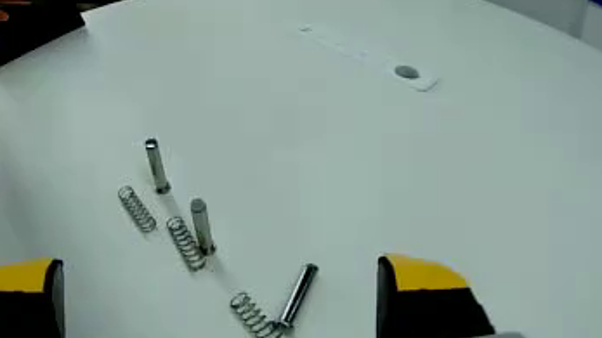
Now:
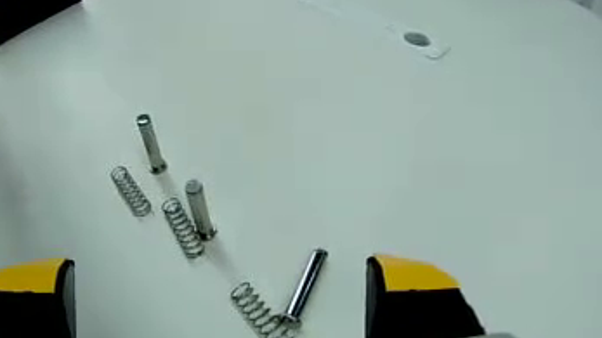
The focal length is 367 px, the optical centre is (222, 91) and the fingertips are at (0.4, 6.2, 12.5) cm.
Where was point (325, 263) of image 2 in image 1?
[316, 277]
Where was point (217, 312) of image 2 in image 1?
[217, 320]
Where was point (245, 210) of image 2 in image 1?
[242, 226]
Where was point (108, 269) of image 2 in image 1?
[113, 280]
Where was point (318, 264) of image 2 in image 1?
[309, 277]
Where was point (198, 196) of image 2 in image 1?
[202, 214]
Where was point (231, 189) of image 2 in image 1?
[230, 207]
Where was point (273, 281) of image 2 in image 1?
[265, 293]
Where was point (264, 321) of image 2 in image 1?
[260, 327]
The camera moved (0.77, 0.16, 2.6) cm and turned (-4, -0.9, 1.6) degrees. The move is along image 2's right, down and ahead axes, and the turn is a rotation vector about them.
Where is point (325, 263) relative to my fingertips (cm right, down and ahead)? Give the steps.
Same point in image 1: (316, 277)
Lens distortion: too large to triangulate
Depth by eye ≈ 22.8 cm
Right of the camera ≈ 7.2 cm
Down from the camera ≈ 12.0 cm
From the fingertips = (right, down, depth) − fingertips = (7.2, 12.0, 22.8) − (0.4, 6.2, 12.5) = (6.8, 5.8, 10.3) cm
Between the fingers? no
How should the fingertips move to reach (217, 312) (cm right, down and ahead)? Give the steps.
Same point in image 1: (217, 320)
Lens distortion: too large to triangulate
Depth by eye ≈ 20.7 cm
Right of the camera ≈ -0.3 cm
Down from the camera ≈ 14.4 cm
From the fingertips = (right, down, depth) − fingertips = (-0.3, 14.4, 20.7) − (0.4, 6.2, 12.5) = (-0.7, 8.2, 8.2) cm
Between the fingers? no
